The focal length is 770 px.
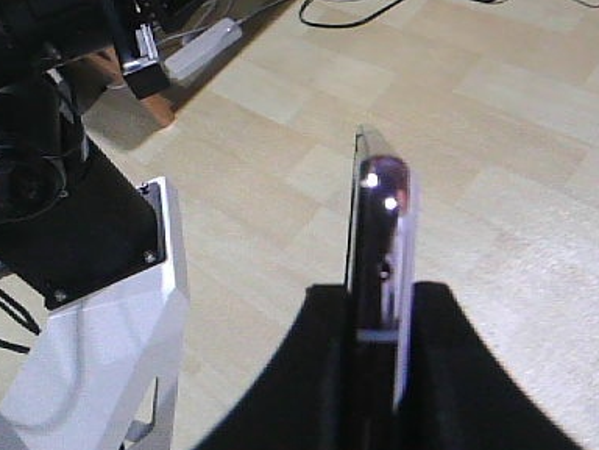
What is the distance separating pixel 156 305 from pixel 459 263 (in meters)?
0.891

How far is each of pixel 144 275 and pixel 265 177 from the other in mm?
1112

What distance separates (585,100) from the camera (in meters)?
1.483

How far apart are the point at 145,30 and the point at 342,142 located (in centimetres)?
125.0

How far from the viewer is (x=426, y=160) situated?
5.065 ft

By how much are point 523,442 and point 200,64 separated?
1.972m

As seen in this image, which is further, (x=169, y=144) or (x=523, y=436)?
(x=169, y=144)

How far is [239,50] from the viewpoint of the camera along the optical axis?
197.9cm

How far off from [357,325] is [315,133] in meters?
1.617

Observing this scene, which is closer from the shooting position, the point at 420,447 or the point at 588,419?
the point at 420,447

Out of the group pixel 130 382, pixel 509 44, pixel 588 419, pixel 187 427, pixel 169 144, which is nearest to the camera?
pixel 130 382

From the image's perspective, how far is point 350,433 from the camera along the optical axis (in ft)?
0.256

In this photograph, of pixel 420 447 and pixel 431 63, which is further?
pixel 431 63

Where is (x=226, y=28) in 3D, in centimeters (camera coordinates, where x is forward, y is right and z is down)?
(200.7, -18.9, -51.2)

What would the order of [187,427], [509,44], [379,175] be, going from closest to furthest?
[379,175] → [187,427] → [509,44]

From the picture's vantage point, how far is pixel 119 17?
0.417 metres

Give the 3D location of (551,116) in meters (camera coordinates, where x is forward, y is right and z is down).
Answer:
(1.490, 0.503, -0.215)

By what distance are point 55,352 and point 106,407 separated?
5.4 centimetres

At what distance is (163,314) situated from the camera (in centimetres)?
57.1

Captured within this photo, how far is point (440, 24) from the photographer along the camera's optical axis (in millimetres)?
1768

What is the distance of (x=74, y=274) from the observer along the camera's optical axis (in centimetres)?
54.6

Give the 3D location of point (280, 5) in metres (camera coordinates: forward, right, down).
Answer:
(2.034, -0.053, -0.586)

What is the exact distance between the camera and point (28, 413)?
58.5 centimetres
